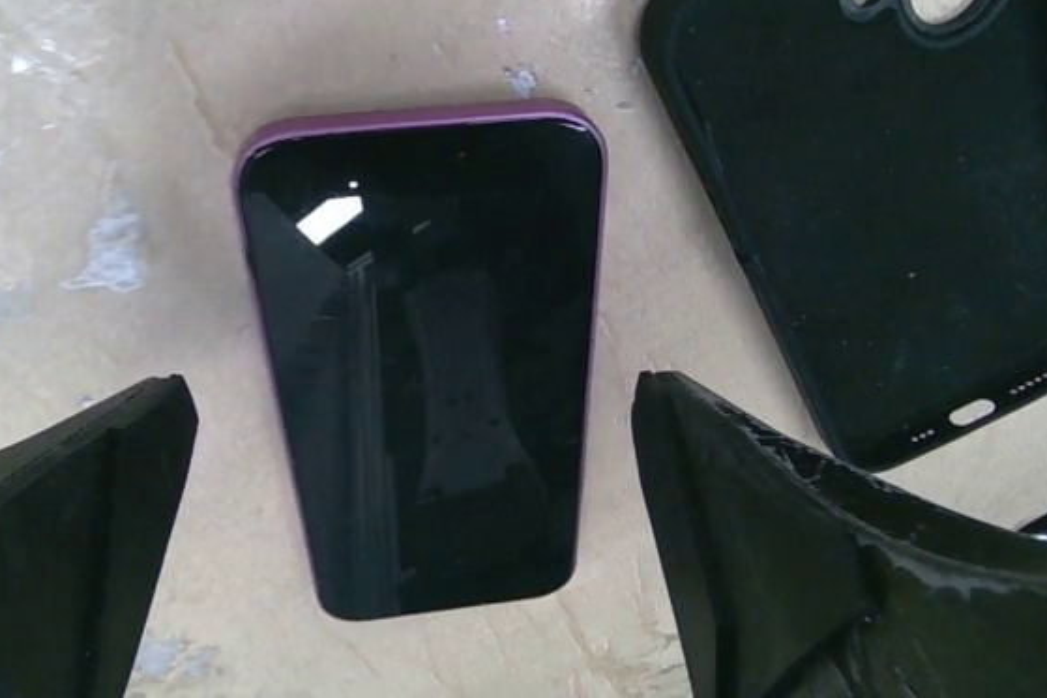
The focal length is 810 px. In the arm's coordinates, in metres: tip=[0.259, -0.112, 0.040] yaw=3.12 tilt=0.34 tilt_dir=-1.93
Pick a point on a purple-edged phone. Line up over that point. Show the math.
Purple-edged phone: pixel (420, 212)
Going straight down, the gripper lands at: (407, 323)
Error right in the image ≈ 0.003 m
Error up in the image ≈ 0.025 m
Image right, in the arm's axes = (cos(yaw), sin(yaw)) = (cos(3.12), sin(3.12)) = (-1.000, 0.022)
Image up, in the arm's axes = (-sin(yaw), cos(yaw)) = (-0.022, -1.000)
Move = error right × image right + error up × image up = 0.003 × (-1.000, 0.022) + 0.025 × (-0.022, -1.000) = (-0.004, -0.025) m
Target = tip + move = (0.259, -0.112) + (-0.004, -0.025) = (0.255, -0.137) m
Length of the move = √((-0.004)² + (-0.025)²) = 0.025 m
Lined up before moving (within 0.02 m)? 0.025 ≥ 0.02, so no
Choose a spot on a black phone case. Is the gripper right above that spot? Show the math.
Black phone case: pixel (890, 135)
Going straight down, the gripper lands at: (407, 323)
Error right in the image ≈ 0.102 m
Error up in the image ≈ 0.035 m
Image right, in the arm's axes = (cos(yaw), sin(yaw)) = (cos(3.12), sin(3.12)) = (-1.000, 0.022)
Image up, in the arm's axes = (-sin(yaw), cos(yaw)) = (-0.022, -1.000)
Move = error right × image right + error up × image up = 0.102 × (-1.000, 0.022) + 0.035 × (-0.022, -1.000) = (-0.103, -0.033) m
Target = tip + move = (0.259, -0.112) + (-0.103, -0.033) = (0.156, -0.145) m
Length of the move = √((-0.103)² + (-0.033)²) = 0.108 m
Lined up (within 0.02 m)? 0.108 ≥ 0.02, so no
